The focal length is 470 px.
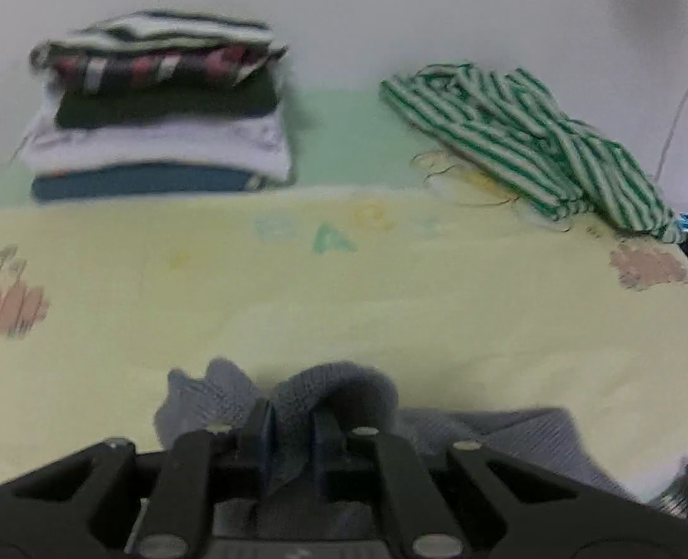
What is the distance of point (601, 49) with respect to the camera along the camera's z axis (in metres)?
0.61

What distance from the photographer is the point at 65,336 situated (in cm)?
27.5

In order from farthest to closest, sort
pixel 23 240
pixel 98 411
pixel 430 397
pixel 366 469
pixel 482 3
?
pixel 482 3
pixel 23 240
pixel 430 397
pixel 98 411
pixel 366 469

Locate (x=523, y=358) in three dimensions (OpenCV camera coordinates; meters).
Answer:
(0.130, 0.056, 0.320)

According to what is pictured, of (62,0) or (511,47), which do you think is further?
(511,47)

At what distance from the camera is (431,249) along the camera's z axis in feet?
1.30

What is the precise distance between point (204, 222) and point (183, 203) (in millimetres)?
35

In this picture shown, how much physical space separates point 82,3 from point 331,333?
0.49 metres

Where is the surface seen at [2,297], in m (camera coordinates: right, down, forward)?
(-0.258, 0.011, 0.288)

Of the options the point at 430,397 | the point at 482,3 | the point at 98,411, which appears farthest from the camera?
the point at 482,3

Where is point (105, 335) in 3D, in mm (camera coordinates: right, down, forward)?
(-158, 36, 282)

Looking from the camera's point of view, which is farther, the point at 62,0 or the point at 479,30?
the point at 479,30

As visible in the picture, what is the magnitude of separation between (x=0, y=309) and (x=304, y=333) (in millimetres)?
230

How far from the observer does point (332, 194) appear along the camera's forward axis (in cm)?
43.6

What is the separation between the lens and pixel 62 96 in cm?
33.3

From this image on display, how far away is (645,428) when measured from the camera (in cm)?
28.3

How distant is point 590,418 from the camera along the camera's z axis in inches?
11.29

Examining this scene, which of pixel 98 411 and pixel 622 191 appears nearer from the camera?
pixel 98 411

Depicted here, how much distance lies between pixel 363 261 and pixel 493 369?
0.432 feet

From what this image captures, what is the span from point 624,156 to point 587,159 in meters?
0.06

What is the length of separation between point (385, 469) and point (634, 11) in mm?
824

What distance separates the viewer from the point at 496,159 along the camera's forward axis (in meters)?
0.49

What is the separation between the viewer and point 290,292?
13.21 inches
